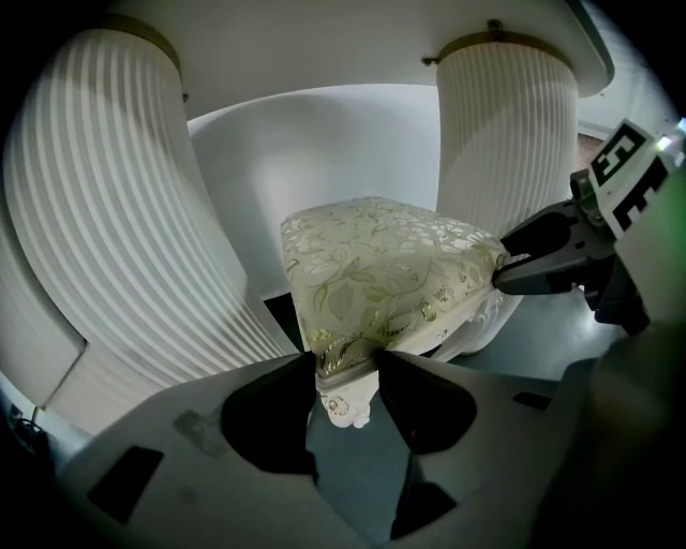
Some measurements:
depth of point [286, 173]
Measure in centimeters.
40.8
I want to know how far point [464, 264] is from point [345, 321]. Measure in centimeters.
10.4
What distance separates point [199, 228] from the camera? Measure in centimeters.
13.4
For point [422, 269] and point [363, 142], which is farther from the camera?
point [363, 142]
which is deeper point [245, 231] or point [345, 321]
point [245, 231]
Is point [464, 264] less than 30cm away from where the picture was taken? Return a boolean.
true
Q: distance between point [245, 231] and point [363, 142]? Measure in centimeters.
46.1
